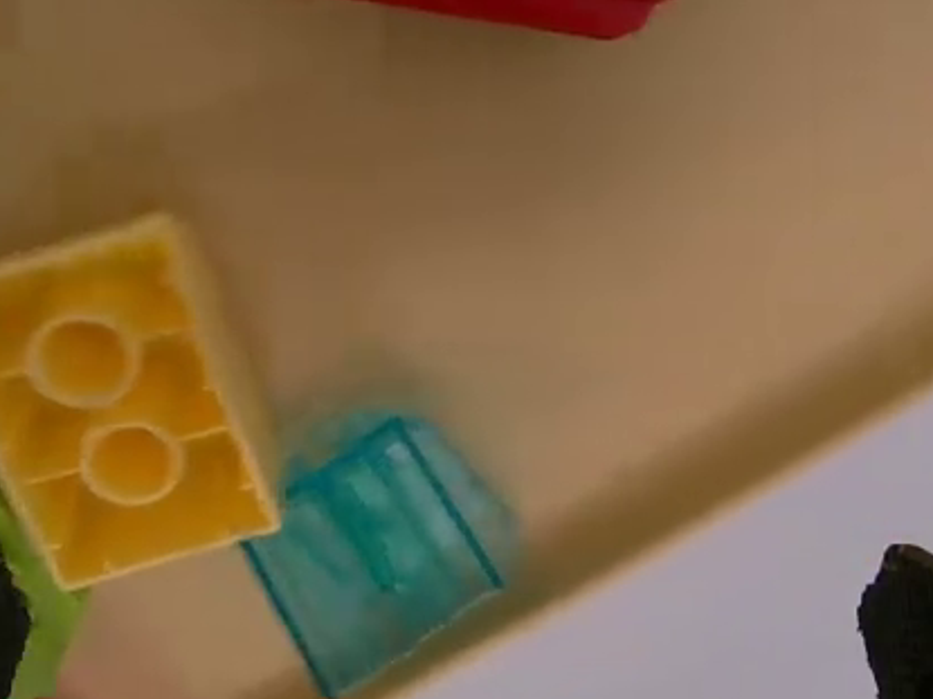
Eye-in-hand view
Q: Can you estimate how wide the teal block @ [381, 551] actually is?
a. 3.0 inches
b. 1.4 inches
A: b
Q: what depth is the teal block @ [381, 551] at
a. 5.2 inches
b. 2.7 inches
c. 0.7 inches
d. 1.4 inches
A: a
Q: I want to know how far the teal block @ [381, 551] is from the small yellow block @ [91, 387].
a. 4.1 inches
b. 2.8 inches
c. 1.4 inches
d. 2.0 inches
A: d
